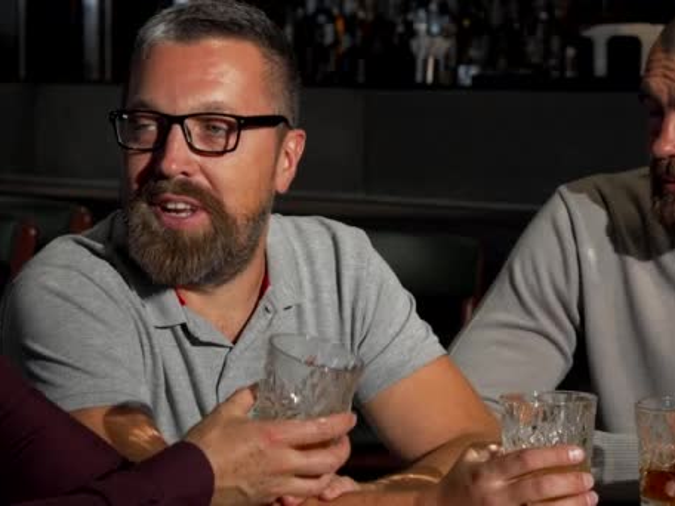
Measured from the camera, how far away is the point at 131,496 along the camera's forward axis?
4.84ft

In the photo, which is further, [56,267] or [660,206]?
[660,206]

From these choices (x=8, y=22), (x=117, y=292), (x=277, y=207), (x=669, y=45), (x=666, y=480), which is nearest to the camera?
(x=666, y=480)

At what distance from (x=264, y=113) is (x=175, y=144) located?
168 millimetres

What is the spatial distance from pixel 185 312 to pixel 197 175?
0.19 m

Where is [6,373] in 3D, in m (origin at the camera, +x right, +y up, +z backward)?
(-0.38, -0.14, -1.68)

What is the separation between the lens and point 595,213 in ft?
8.40

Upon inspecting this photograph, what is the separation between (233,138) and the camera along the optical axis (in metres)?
1.97

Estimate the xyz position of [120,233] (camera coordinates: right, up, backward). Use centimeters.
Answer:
(-30, 3, -201)

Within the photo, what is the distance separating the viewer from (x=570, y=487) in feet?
4.94

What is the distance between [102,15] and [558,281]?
4910mm

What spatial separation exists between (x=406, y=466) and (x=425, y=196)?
9.21ft

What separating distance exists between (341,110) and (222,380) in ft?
10.6

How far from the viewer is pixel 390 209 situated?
15.7 feet

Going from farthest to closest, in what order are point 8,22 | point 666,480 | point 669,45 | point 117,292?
point 8,22 > point 669,45 > point 117,292 > point 666,480

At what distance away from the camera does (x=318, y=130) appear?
5.14 meters

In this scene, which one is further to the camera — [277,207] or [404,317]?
[277,207]

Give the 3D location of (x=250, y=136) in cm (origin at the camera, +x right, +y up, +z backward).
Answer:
(-12, 16, -199)

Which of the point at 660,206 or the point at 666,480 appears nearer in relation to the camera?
the point at 666,480

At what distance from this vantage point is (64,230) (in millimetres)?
3239

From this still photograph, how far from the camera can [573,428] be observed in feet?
5.15

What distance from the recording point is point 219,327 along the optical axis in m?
2.01

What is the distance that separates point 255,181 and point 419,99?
2.91 meters
